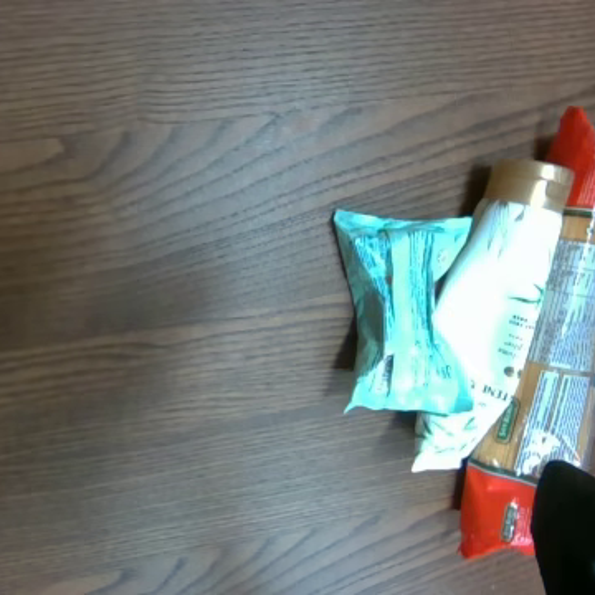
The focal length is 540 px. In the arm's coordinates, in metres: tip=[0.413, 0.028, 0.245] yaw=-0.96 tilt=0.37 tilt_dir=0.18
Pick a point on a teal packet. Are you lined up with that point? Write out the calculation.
Teal packet: pixel (399, 253)
Where the gripper would land: (180, 303)
Gap right in the image ~ 0.129 m
Gap up in the image ~ 0.034 m
Image right, in the arm's axes = (cos(yaw), sin(yaw)) = (cos(-0.96), sin(-0.96)) = (0.574, -0.819)
Image up, in the arm's axes = (-sin(yaw), cos(yaw)) = (0.819, 0.574)
Move = gap right * image right + gap up * image up = 0.129 * (0.574, -0.819) + 0.034 * (0.819, 0.574) = (0.102, -0.086) m
New position = tip + move = (0.413, 0.028) + (0.102, -0.086) = (0.515, -0.058) m
Distance to move = sqrt(0.102**2 + (-0.086)**2) = 0.133 m
Lined up (within 0.02 m)? 0.133 >= 0.02, so no
